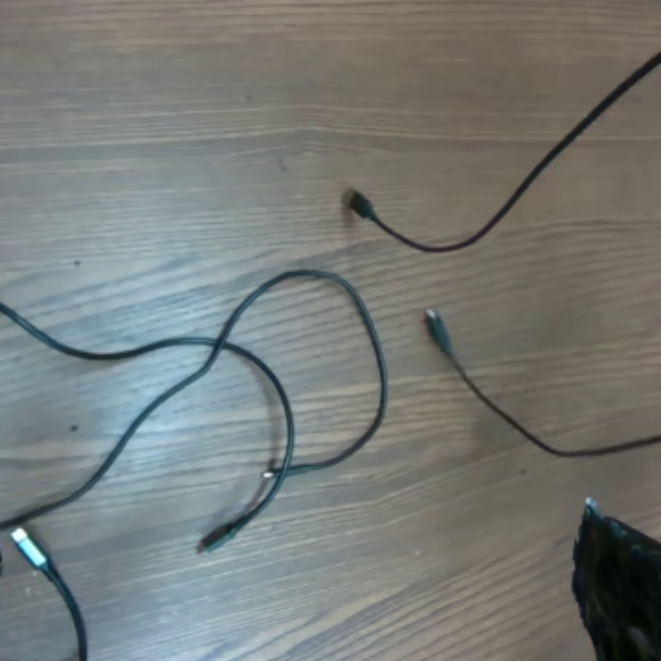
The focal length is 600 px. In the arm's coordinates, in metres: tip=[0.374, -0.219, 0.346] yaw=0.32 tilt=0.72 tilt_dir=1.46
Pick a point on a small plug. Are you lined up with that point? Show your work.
Small plug: at (437, 331)
Where the gripper would land if lowered straight down: (121, 465)
Offset right in the picture: about 0.258 m
Offset up in the picture: about 0.113 m
Picture right, in the arm's axes = (cos(yaw), sin(yaw)) = (cos(0.32), sin(0.32)) = (0.949, 0.315)
Picture up, in the arm's axes = (-sin(yaw), cos(yaw)) = (-0.315, 0.949)
Move = offset right * picture right + offset up * picture up = 0.258 * (0.949, 0.315) + 0.113 * (-0.315, 0.949) = (0.209, 0.189) m
New position = tip + move = (0.374, -0.219) + (0.209, 0.189) = (0.583, -0.030) m
Distance to move = sqrt(0.209^2 + 0.189^2) = 0.282 m
Lined up (within 0.02 m)? 0.282 >= 0.02, so no
